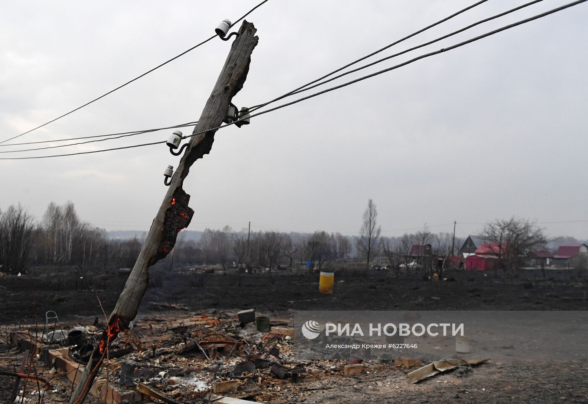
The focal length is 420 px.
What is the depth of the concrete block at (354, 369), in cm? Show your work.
Opposite edges: (343, 371), (363, 367)
True size ≈ 38.5 cm
Size in the image = √((363 - 343)² + (371 - 367)²) = 20 px
Distance = focal length · true size / size in the image = 420 · 38.5 / 20 = 808.5 cm
